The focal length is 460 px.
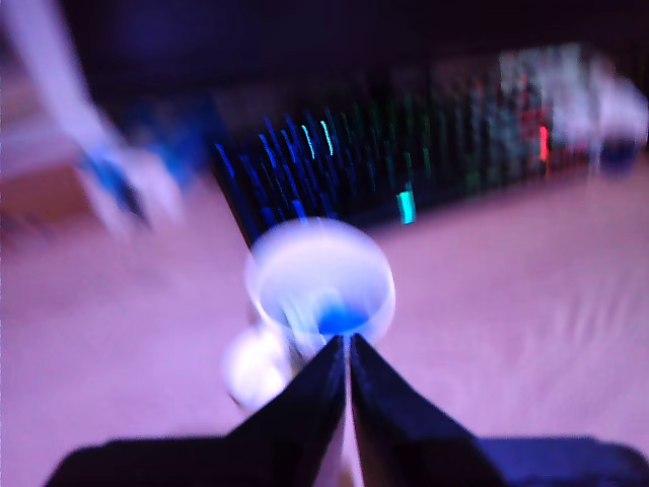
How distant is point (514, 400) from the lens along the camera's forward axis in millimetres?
302

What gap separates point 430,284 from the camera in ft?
1.181

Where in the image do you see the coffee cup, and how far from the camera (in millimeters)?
(320,284), 305 millimeters

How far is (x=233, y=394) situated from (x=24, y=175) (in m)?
0.233

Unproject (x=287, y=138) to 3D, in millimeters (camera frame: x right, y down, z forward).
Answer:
(-35, -94, 395)

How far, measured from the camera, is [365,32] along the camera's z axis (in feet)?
1.044

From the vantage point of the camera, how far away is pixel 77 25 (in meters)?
0.254

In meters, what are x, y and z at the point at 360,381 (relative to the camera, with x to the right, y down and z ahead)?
(0.007, 0.029, 0.099)

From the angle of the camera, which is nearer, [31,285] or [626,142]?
[31,285]

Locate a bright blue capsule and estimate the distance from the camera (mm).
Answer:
(343, 321), 286 mm

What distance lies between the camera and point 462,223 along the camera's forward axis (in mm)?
407

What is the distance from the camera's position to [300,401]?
0.089 metres

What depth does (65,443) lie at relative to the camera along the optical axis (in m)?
0.263

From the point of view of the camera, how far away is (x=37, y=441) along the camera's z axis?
0.863 ft

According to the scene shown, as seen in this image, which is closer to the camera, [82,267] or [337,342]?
[337,342]

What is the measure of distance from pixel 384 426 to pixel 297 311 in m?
0.211

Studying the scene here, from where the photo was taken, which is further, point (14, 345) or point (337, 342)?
point (14, 345)

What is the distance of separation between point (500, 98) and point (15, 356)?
0.468 m

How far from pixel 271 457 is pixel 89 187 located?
0.341 metres
